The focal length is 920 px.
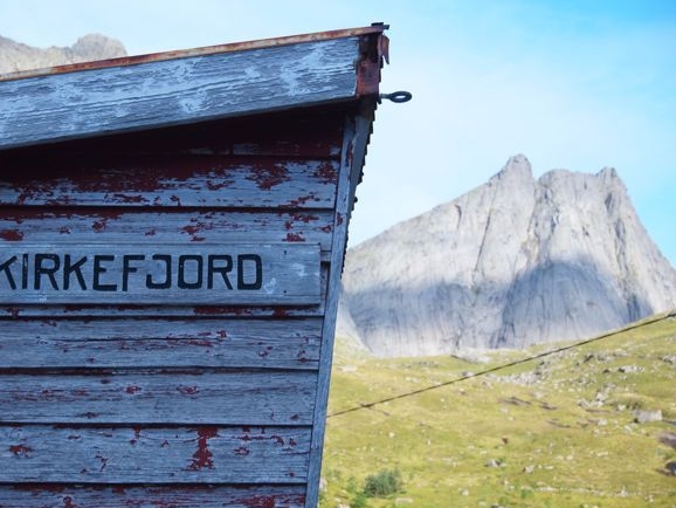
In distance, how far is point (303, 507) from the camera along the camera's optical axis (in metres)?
3.42

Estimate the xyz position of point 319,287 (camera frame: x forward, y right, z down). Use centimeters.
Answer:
(341, -7, 12)

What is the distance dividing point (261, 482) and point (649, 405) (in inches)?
1374

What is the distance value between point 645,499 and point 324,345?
722 inches

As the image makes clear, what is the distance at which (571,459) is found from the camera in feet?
80.4

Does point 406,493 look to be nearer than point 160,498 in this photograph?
No

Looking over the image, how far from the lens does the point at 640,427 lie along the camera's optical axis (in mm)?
30130

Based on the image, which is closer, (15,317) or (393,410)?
(15,317)

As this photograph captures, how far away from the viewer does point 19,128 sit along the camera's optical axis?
3.26 metres

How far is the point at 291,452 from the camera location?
11.2 ft

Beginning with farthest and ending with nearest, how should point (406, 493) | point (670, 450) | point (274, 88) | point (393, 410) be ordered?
1. point (393, 410)
2. point (670, 450)
3. point (406, 493)
4. point (274, 88)

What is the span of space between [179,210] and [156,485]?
102cm

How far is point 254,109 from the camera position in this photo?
329 centimetres

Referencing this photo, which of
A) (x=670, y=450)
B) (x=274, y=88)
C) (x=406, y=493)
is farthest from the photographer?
(x=670, y=450)

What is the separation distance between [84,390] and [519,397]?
3760 centimetres

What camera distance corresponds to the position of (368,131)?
3.57 meters

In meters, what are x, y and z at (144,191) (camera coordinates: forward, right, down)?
(3.42, -0.72, -0.23)

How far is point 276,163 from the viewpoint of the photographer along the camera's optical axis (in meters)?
3.46

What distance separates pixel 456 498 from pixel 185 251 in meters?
16.9

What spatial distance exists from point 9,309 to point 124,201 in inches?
22.7

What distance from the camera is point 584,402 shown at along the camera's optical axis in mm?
39296

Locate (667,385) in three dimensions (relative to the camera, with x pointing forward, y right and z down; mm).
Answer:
(42443, 15146, 6053)

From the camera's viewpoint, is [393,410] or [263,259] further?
[393,410]
